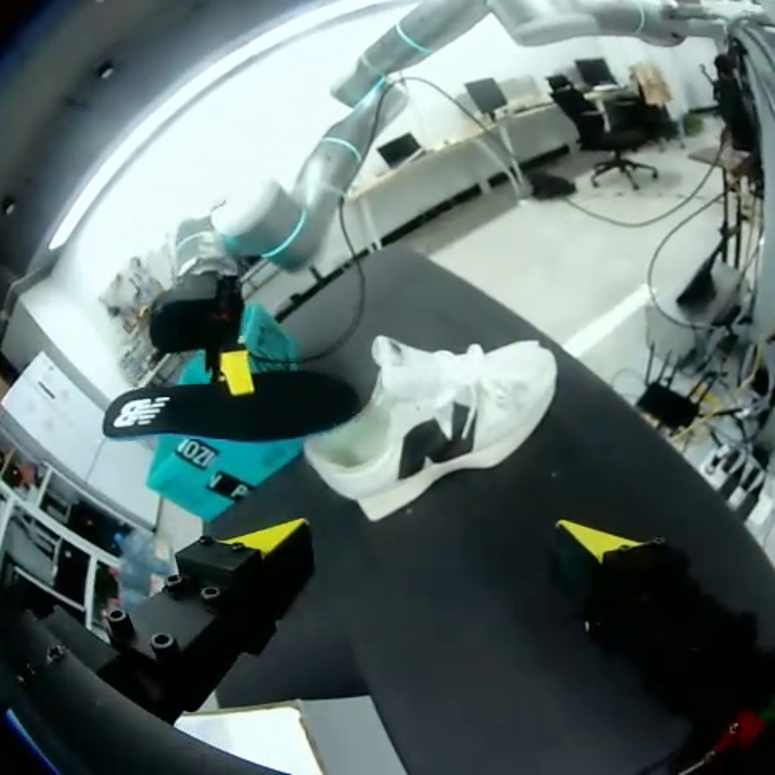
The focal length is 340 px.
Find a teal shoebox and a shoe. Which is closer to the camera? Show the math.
Teal shoebox: pixel (204, 475), depth: about 46.8 cm
Shoe: pixel (444, 412), depth: about 33.7 cm
Compare the depths: 33.7 < 46.8
Answer: shoe
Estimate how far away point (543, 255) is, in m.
1.96
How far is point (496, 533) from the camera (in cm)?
31.5
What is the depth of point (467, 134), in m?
2.24
